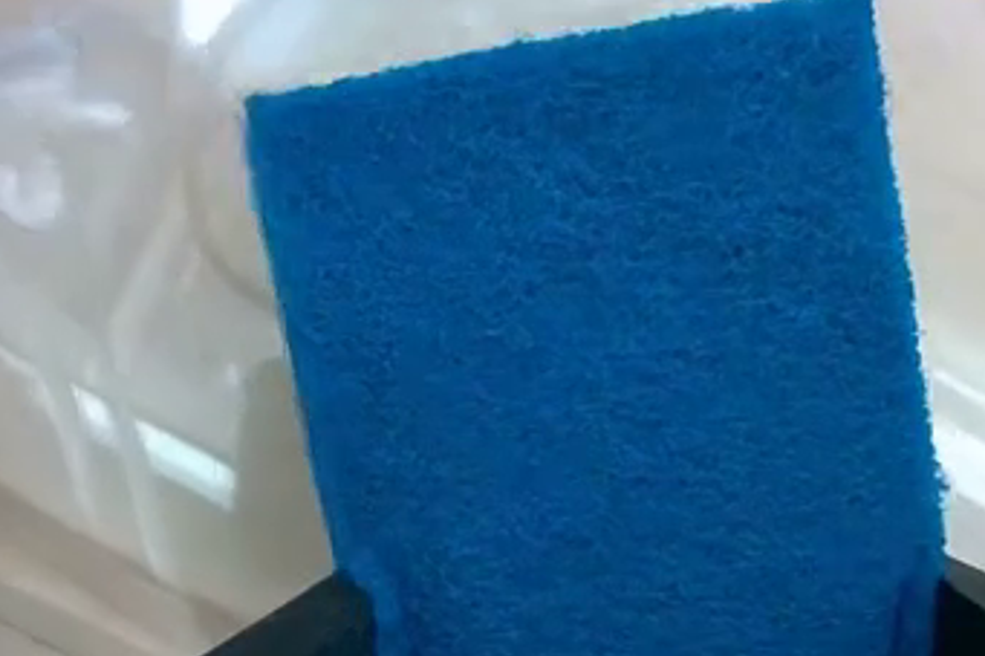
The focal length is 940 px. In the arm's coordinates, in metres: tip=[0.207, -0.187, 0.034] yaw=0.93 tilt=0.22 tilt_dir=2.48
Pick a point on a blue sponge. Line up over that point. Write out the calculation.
Blue sponge: at (631, 455)
Spot straight below the gripper: (672, 604)
Error right in the image ≈ -0.006 m
Error up in the image ≈ 0.019 m
Image right, in the arm's axes = (cos(yaw), sin(yaw)) = (cos(0.93), sin(0.93)) = (0.598, 0.802)
Image up, in the arm's axes = (-sin(yaw), cos(yaw)) = (-0.802, 0.598)
Move = error right × image right + error up × image up = -0.006 × (0.598, 0.802) + 0.019 × (-0.802, 0.598) = (-0.019, 0.007) m
Goal = tip + move = (0.207, -0.187) + (-0.019, 0.007) = (0.188, -0.180) m
Distance to move = √((-0.019)² + 0.007²) = 0.02025 m
Lined up to begin with (within 0.02 m)? 0.02025 ≥ 0.02, so no
